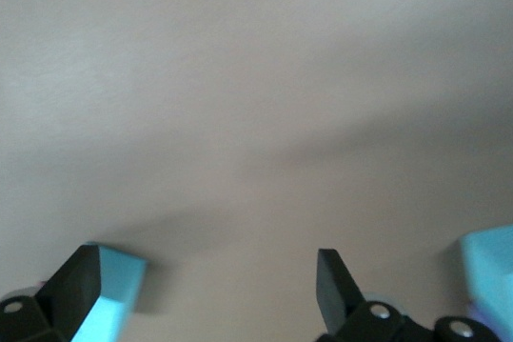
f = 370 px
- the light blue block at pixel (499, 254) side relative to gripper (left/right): right
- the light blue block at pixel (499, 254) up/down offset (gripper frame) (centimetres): down by 4
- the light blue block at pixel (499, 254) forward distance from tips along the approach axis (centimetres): 11
